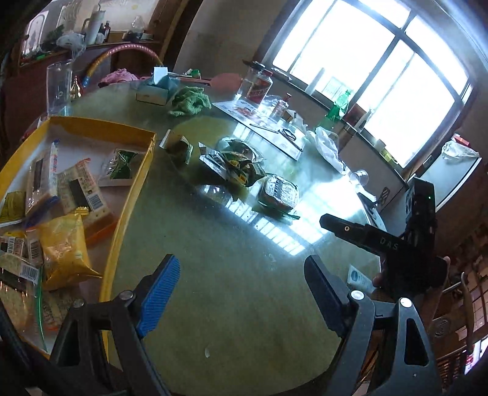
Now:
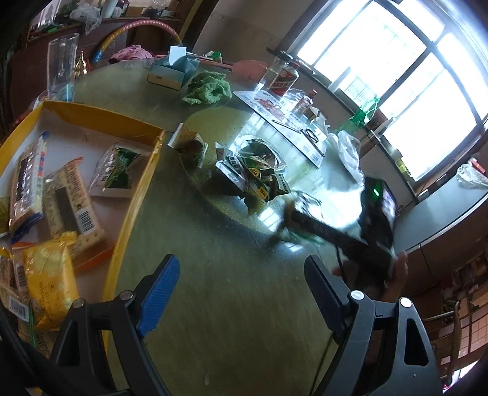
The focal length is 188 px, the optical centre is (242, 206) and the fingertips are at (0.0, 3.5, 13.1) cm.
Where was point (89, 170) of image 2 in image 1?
[96, 168]
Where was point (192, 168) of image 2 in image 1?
[181, 165]
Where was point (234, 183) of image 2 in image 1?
[217, 172]
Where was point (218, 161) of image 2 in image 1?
[201, 155]
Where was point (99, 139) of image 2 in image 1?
[101, 146]
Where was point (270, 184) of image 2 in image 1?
[248, 171]
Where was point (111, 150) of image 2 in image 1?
[113, 153]
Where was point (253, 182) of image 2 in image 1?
[234, 172]
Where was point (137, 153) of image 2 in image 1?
[135, 153]
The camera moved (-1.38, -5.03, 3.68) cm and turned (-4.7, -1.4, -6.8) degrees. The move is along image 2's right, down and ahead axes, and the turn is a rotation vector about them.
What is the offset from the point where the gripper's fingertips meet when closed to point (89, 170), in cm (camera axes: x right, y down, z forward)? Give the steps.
Same point in image 1: (96, 168)
Lens distortion: too large to triangulate
Estimated depth ≈ 16.7 cm
Right of the camera ≈ -18.3 cm
Down from the camera ≈ -4.3 cm
Offset = (right, down, depth) - fingertips = (-18.3, -4.3, 16.7) - (0.0, 3.5, 13.1) = (-18.3, -7.8, 3.6) cm
Would closing now pinch that exact spot? no
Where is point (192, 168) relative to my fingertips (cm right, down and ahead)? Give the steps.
Same point in image 1: (181, 165)
Lens distortion: small
Corrected for the turn = (181, 165) rotated by (4.7, 1.4, 6.8) degrees = (191, 142)
Disparity in y = 142 - 168 = -26 px
Pixels from centre = 142 - 206 = -64 px
Depth = (focal length × move down - pixels from centre × move ahead) / disparity = (188 × (-5.03) - (-64) × 3.68) / (-26) = (-945.64 - (-235.52)) / (-26) = -710.12 / (-26) = 27.3 cm
Right of the camera ≈ -7.4 cm
Down from the camera ≈ -5.7 cm
Offset = (right, down, depth) - fingertips = (-7.4, -5.7, 27.3) - (0.0, 3.5, 13.1) = (-7.4, -9.2, 14.2) cm
Would closing now pinch that exact spot? no
